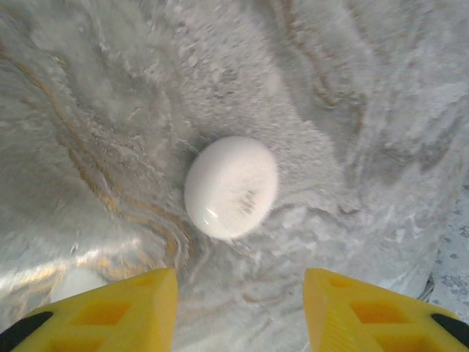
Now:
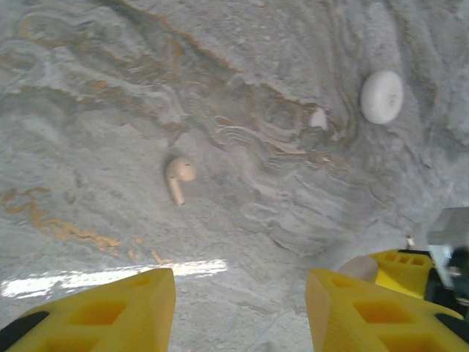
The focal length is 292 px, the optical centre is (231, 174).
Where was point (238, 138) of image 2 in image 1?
out of view
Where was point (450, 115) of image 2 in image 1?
[391, 127]
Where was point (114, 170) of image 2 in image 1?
out of view
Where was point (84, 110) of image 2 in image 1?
out of view
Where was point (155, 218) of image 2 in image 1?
out of view
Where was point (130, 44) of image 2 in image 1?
out of view
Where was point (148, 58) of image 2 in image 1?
out of view
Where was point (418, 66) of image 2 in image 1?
[326, 81]
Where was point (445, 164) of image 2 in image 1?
[382, 191]
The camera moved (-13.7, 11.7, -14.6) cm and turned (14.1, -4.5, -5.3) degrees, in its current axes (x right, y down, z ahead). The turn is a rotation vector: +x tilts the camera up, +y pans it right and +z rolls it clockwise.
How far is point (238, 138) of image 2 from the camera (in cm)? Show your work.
Same point in image 1: out of view, so can't triangulate
Depth by eye ≈ 21.2 cm
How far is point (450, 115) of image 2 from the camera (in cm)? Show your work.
Same point in image 1: (391, 127)
Lens distortion: small
Without the rotation = (391, 127) rotated by (-14.1, 4.5, 5.3) degrees = (422, 216)
Shift in y = 216 - 115 = 101 px
Pixels from centre = 216 - 174 = 42 px
Depth = (focal length · move down - pixels from centre · move ahead) / shift = (292 · 11.7 - 42 · (-14.6)) / 101 = (3416.4 - (-613.2)) / 101 = 4029.6 / 101 = 39.9 cm
